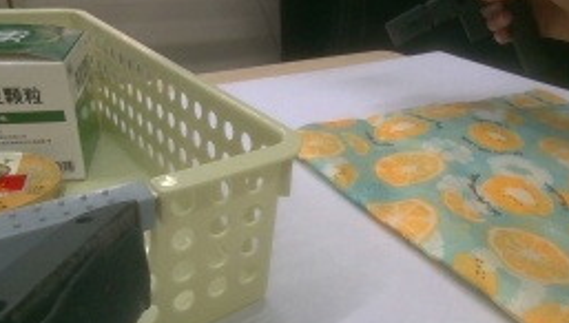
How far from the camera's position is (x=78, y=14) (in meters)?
0.37

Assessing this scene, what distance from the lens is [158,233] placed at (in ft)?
0.54

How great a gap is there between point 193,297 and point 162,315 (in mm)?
14

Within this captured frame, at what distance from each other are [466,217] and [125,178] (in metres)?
0.22

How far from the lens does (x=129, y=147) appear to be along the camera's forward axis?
34.1 centimetres

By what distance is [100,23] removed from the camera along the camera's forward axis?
349 mm

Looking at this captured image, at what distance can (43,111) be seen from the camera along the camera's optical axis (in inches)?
11.28

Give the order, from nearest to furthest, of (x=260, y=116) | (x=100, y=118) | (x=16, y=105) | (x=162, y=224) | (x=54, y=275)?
(x=54, y=275), (x=162, y=224), (x=260, y=116), (x=16, y=105), (x=100, y=118)

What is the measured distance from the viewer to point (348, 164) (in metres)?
0.35

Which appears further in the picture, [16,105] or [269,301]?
[16,105]

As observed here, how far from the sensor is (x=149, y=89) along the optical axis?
11.63 inches

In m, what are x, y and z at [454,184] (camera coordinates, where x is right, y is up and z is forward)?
(0.121, -0.016, 0.331)

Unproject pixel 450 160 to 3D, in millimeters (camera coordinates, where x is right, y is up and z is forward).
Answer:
(129, 1, 364)

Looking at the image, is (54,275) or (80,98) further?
(80,98)

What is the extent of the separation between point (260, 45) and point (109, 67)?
1.53 meters

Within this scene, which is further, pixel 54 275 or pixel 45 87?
pixel 45 87

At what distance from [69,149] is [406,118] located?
27.8 cm

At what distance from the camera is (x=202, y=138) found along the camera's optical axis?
25.1 centimetres

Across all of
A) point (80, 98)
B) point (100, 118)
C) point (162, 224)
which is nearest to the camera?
point (162, 224)

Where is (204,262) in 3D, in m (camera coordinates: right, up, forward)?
(-0.031, -0.039, 0.188)

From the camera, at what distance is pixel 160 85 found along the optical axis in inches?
11.14

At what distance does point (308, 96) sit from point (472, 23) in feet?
0.55

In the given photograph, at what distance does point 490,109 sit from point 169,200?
1.356 feet
